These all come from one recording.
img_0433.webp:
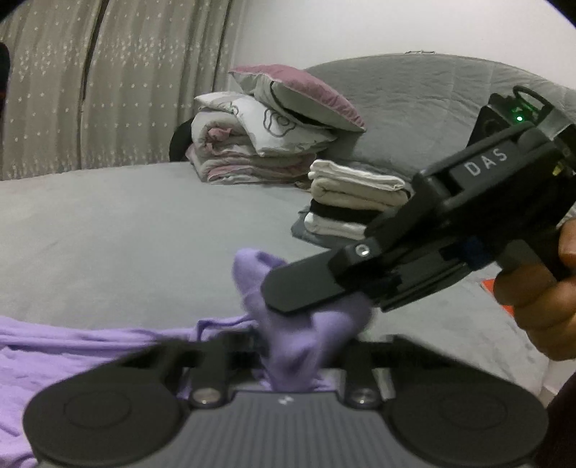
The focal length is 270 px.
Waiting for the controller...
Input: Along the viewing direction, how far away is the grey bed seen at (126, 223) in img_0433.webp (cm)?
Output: 50.0
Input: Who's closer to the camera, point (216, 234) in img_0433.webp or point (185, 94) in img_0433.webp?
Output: point (216, 234) in img_0433.webp
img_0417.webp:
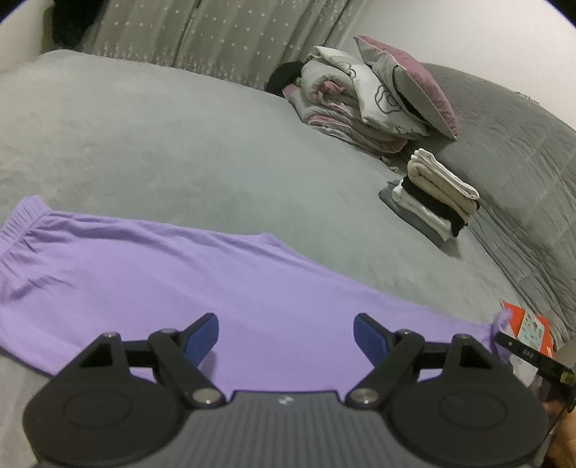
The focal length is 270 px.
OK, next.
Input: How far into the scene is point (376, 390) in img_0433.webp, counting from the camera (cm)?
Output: 6.2
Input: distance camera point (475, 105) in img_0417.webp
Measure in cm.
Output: 83.5
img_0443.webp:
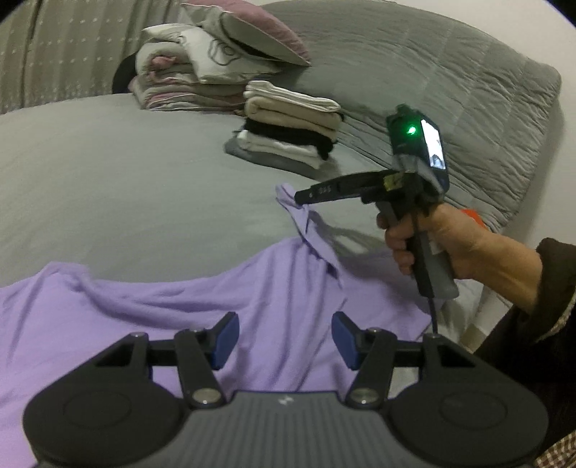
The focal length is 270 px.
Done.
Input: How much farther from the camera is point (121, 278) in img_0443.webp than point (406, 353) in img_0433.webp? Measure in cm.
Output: 10.8
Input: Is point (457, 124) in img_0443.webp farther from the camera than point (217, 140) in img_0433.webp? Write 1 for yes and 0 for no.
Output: 0
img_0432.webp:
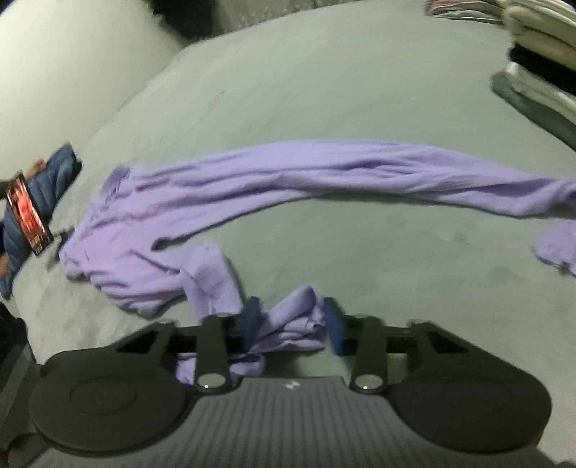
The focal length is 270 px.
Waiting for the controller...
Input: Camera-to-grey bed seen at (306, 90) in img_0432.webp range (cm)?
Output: 35.4
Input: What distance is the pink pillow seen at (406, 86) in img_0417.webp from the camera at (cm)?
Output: 77.0
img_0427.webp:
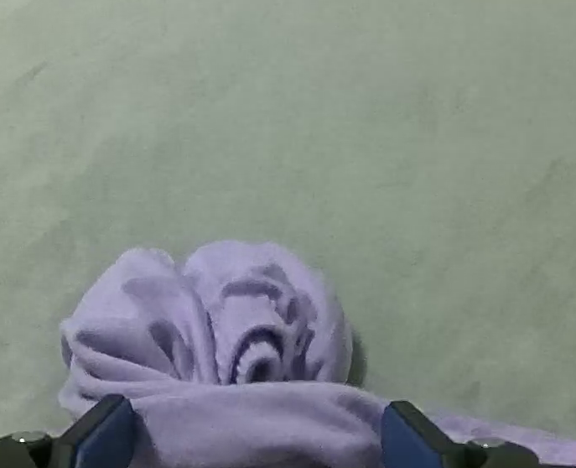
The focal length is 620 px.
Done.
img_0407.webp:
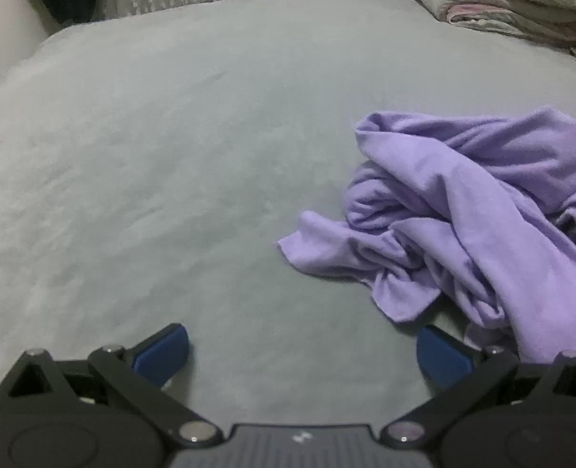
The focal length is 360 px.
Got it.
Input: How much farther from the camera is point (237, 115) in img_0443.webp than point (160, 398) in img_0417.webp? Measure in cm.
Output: 86.9
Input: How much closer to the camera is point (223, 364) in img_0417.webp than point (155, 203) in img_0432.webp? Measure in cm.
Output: 13.6
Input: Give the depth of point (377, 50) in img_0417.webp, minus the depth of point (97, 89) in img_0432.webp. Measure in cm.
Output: -53.4
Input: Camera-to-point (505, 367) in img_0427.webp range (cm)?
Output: 20.8
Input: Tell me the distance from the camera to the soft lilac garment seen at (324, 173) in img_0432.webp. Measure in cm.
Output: 21.6
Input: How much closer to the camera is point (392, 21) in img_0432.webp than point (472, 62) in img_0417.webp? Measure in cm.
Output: 36.0
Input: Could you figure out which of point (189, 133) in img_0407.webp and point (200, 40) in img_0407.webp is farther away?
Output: point (200, 40) in img_0407.webp
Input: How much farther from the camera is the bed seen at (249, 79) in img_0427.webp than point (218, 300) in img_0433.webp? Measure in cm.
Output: 7.9
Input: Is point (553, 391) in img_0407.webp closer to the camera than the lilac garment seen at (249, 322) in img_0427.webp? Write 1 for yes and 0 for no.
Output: 1
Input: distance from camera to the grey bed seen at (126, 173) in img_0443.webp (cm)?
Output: 34.2
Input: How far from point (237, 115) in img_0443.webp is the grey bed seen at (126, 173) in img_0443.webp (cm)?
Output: 70.5
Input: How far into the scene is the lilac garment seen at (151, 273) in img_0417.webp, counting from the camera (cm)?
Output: 18.9
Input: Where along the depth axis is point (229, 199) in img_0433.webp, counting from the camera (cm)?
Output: 77.0
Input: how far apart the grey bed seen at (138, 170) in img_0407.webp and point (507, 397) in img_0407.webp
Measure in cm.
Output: 25.9
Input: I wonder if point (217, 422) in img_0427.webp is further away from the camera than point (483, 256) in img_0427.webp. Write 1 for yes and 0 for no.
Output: 0
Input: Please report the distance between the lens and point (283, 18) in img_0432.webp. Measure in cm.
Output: 99.8
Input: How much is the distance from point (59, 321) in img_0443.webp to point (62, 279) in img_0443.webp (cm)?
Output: 4.2
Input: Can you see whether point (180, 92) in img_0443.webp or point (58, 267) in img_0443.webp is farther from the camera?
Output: point (180, 92) in img_0443.webp
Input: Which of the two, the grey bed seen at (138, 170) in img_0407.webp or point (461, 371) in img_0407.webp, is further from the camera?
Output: grey bed seen at (138, 170) in img_0407.webp
